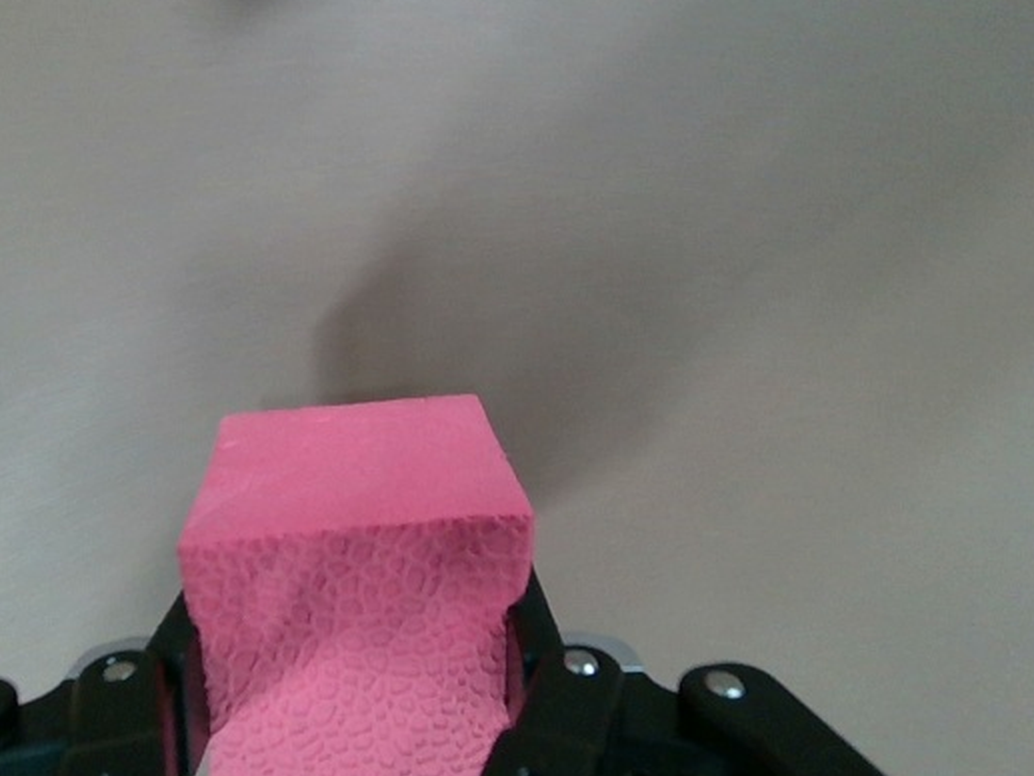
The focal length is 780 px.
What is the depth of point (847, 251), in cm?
20.2
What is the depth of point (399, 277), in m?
0.204
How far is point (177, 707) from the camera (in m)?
0.119
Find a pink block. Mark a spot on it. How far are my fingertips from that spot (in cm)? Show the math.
Where the fingertips would meet: at (365, 591), depth ≈ 16.4 cm
Pink block: at (357, 547), depth ≈ 12.5 cm
Forward = object depth − fingertip depth = 12.5 − 16.4 = -3.9 cm
Right of the fingertips ≈ 0.1 cm
Down from the fingertips ≈ -2.1 cm
Total distance = √(forward² + right² + down²) = √((-3.9)² + 0.1² + (-2.1)²) = 4.4 cm
